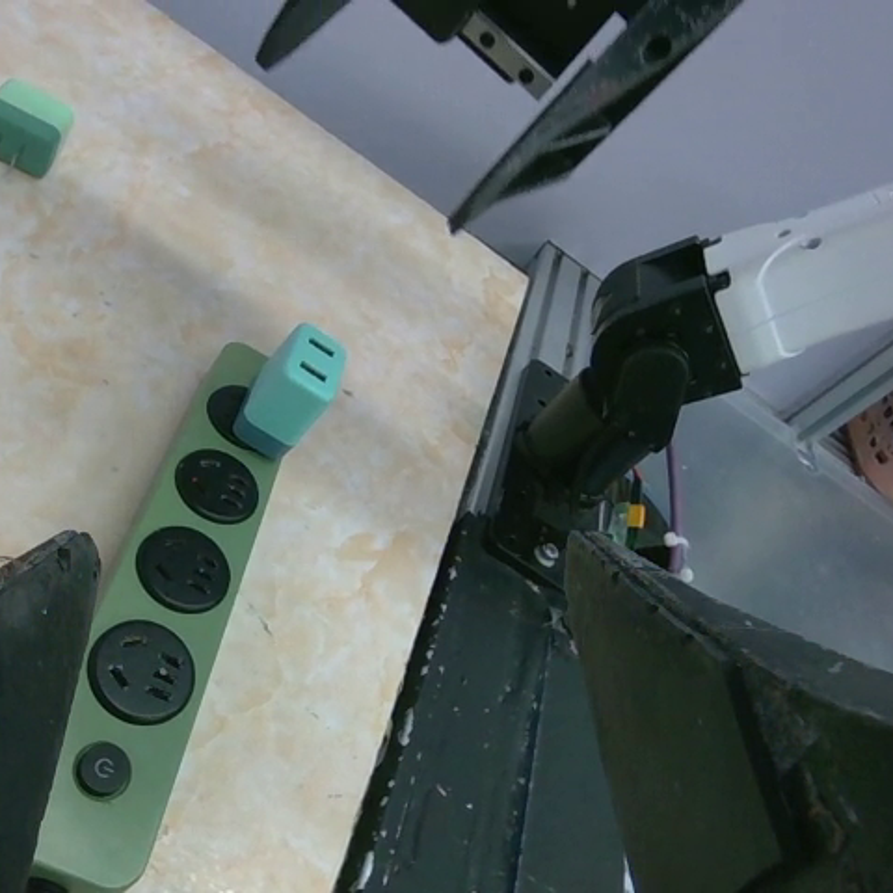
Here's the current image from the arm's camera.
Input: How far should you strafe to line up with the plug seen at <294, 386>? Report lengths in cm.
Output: left: 1.4cm
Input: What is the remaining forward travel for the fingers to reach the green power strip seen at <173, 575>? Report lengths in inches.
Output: 2.9in
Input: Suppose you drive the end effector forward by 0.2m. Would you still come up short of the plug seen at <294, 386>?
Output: no
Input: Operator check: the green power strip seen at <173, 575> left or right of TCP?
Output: left
